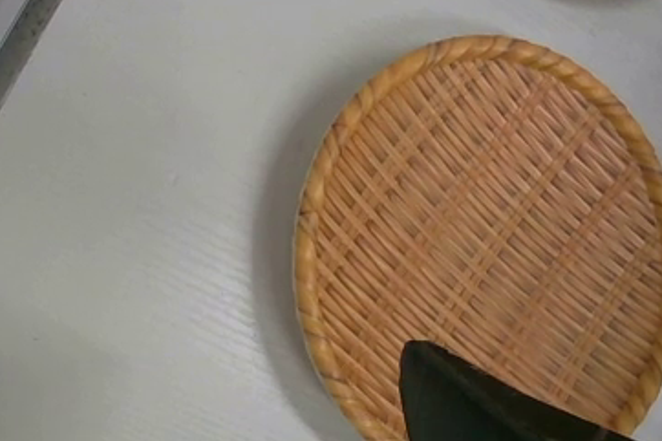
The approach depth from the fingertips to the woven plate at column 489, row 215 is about 0.114 m.
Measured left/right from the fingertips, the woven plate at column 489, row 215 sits 0.109 m right.
